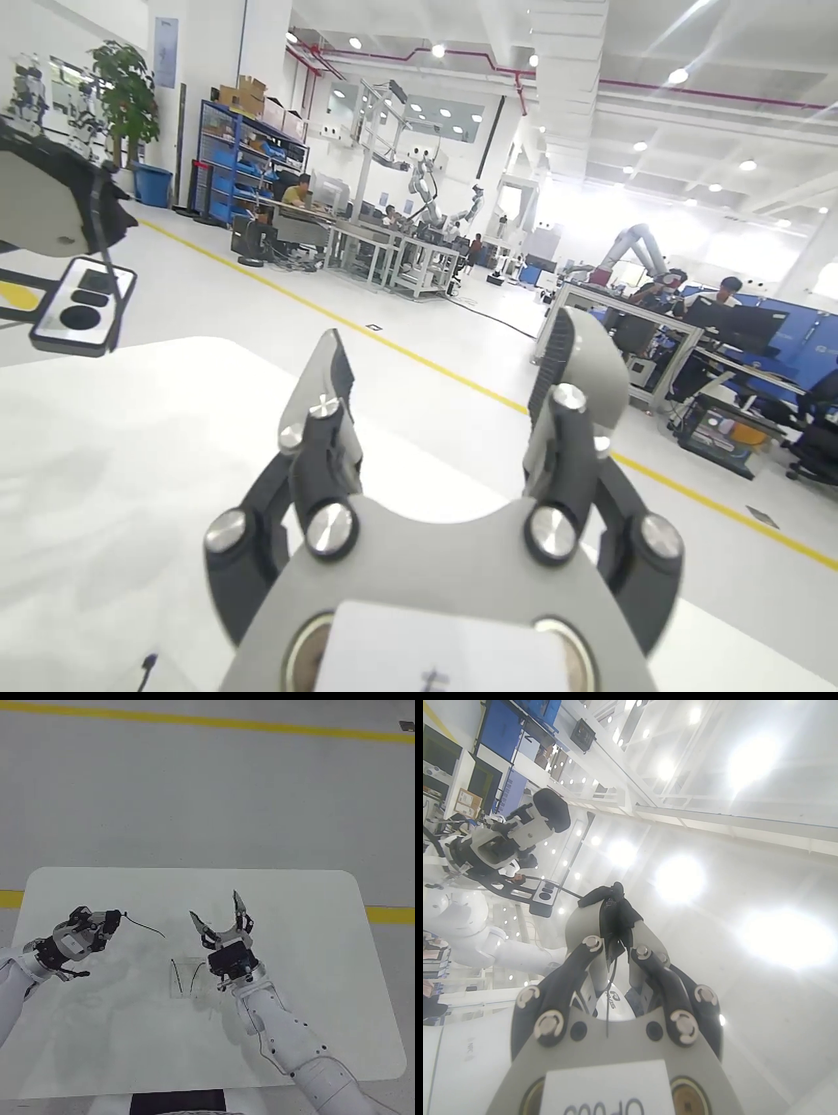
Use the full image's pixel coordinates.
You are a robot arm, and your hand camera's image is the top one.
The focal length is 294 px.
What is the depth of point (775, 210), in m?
4.772
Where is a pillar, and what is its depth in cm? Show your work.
Position in the image: (566, 79)
Edge pixels: (536, 82), (598, 90)
Size in the image = sqrt((598 - 536)^2 + (90 - 82)^2) = 63 px
Physical size ≈ 85.6 cm
Depth = focal length * physical size / size in the image = 294 * 85.6 / 63 = 399.5 cm
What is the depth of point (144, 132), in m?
3.816
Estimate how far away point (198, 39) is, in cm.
360.9
